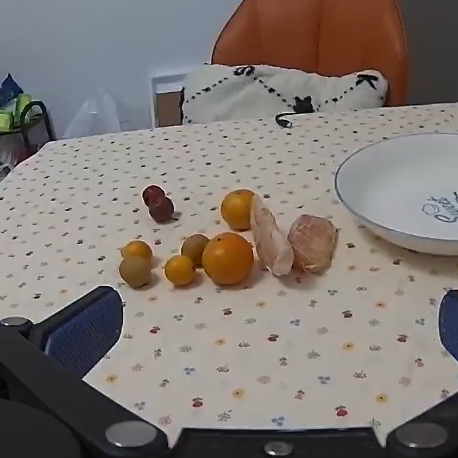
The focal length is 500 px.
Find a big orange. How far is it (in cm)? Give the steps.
Position in the image: (229, 255)
Edges: (209, 240), (245, 277)
Span in the image = sqrt((245 - 209)**2 + (277 - 240)**2) = 52 px
Actual span ~ 4.1 cm
Distance from the camera = focal length * actual span / span in the image = 500 * 4.1 / 52 = 39.4 cm
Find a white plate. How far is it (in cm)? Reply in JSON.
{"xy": [447, 194], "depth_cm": 48.2}
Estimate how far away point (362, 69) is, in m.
1.100
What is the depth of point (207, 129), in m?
0.735
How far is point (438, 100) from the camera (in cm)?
200.9
